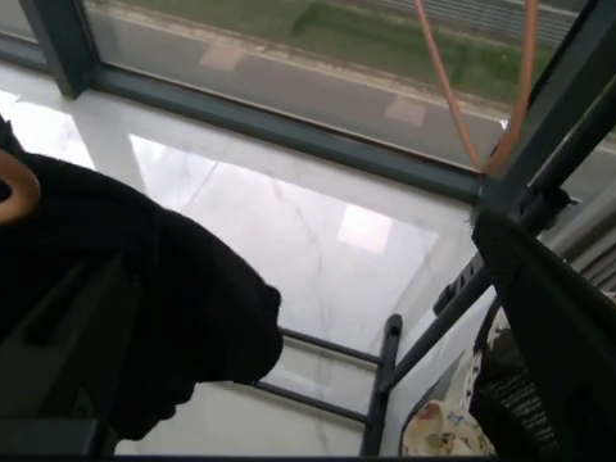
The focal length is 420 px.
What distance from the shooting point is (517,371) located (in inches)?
35.08

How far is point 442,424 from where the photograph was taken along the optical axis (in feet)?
1.708

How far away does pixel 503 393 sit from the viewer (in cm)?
94.0

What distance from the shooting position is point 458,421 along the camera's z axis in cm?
51.6

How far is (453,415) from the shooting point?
0.521 m

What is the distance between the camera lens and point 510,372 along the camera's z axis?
2.922ft
